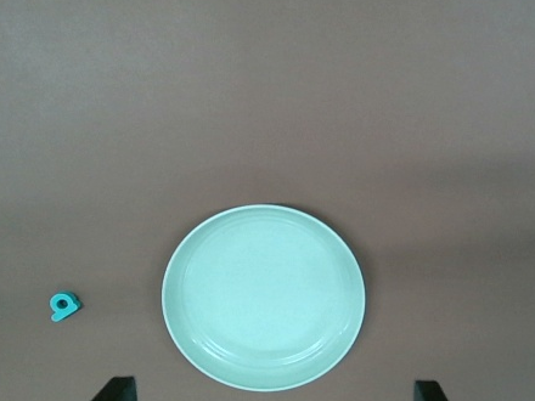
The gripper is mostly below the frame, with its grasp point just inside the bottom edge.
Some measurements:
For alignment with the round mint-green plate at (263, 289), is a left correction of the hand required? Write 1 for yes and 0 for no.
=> 1
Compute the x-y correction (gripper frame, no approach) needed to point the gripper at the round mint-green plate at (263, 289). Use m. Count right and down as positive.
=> -0.034, 0.048
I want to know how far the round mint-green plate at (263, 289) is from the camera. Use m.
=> 0.479
